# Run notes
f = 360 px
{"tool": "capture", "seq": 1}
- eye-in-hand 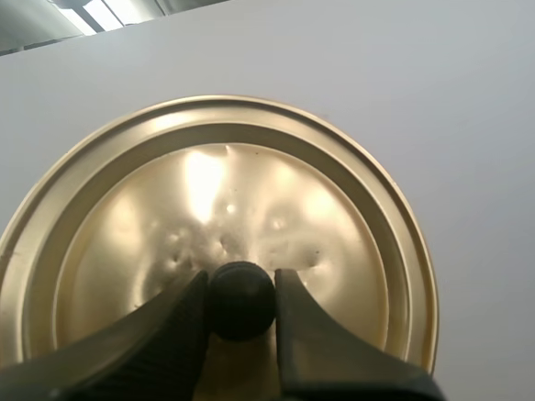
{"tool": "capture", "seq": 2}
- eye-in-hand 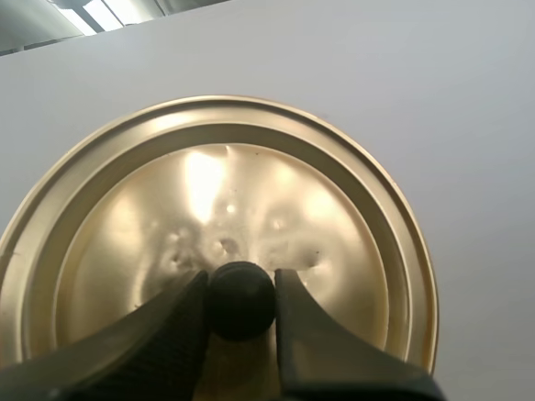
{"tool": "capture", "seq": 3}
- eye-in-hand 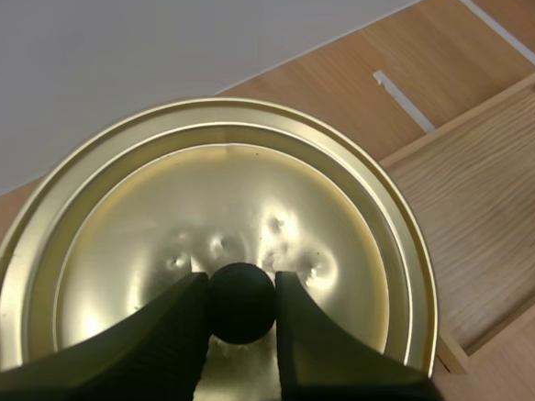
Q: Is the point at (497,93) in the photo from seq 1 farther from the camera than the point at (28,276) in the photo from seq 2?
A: Yes.
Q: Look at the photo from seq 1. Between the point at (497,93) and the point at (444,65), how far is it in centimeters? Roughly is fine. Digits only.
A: 5
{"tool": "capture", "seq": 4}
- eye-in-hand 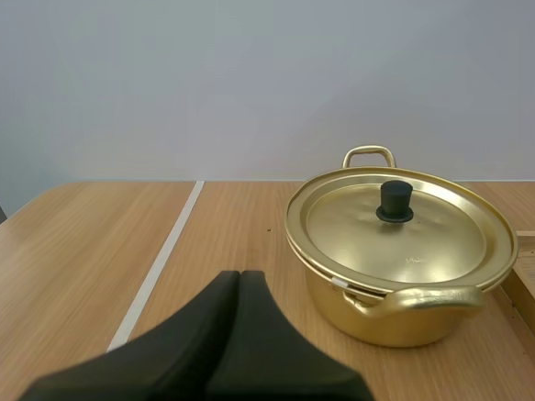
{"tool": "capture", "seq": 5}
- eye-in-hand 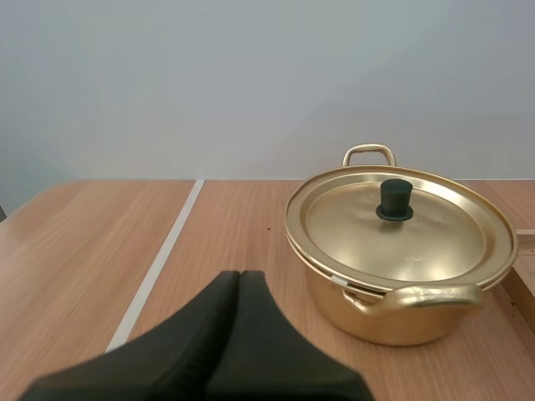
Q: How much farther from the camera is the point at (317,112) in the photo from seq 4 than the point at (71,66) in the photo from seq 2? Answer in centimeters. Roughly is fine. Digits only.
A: 9
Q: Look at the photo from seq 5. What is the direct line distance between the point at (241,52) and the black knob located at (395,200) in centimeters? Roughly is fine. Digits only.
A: 26
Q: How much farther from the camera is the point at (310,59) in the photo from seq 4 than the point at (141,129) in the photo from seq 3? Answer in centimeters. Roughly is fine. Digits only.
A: 26
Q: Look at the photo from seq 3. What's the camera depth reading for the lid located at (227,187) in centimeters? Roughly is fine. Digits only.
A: 15
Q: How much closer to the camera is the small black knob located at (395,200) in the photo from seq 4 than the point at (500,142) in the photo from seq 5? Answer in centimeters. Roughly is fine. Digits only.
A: 18
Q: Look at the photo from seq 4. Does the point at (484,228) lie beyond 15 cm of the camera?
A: Yes.
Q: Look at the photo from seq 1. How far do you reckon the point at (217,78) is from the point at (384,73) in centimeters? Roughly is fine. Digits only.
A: 16
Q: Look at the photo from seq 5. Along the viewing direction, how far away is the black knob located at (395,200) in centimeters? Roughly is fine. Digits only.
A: 26
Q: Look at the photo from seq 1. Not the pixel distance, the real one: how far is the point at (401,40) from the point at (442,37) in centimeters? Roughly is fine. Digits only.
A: 4
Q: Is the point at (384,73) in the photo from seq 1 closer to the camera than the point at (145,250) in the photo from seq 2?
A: No.
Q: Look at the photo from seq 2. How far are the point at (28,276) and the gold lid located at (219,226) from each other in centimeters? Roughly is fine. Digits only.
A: 7
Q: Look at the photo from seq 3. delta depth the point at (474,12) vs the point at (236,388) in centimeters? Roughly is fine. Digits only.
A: 27
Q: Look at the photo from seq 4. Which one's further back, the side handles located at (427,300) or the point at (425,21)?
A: point at (425,21)
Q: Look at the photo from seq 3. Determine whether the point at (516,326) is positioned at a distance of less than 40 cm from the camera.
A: Yes.
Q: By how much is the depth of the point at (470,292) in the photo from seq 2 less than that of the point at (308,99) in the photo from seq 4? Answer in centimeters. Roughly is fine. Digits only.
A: 11
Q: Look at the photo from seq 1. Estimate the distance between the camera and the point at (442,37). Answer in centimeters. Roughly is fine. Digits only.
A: 33
